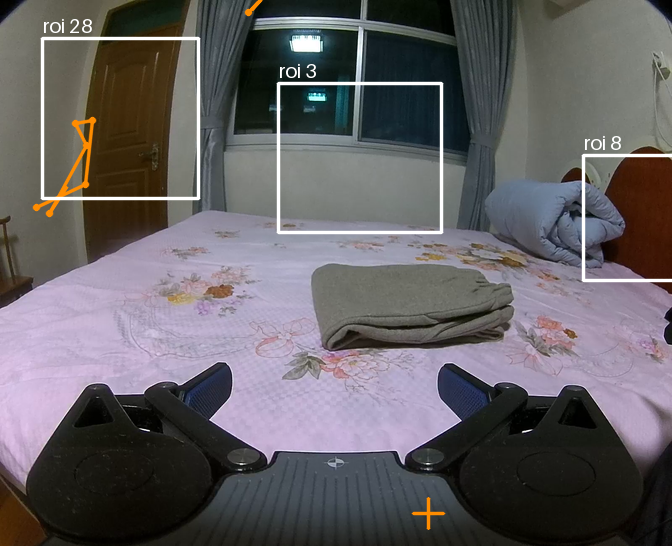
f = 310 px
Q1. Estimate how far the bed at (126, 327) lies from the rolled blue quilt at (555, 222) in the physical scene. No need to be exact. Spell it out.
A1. one thousand two hundred seventy-eight millimetres

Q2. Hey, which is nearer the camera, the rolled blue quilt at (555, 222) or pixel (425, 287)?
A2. pixel (425, 287)

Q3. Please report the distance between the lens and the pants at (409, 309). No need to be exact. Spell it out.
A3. four hundred seven millimetres

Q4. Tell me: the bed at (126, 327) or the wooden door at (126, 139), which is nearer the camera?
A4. the bed

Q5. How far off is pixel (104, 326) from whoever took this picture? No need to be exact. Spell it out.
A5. three hundred seventy-six millimetres

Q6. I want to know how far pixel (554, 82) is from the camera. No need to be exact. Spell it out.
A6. one thousand two hundred ninety-six millimetres

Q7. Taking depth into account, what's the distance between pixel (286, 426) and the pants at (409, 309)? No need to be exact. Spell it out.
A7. two hundred thirty-two millimetres

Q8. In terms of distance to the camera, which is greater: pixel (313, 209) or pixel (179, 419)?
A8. pixel (313, 209)

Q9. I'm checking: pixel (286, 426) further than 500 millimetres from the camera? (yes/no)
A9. no

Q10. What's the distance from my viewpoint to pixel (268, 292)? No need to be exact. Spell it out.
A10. five hundred seventy millimetres

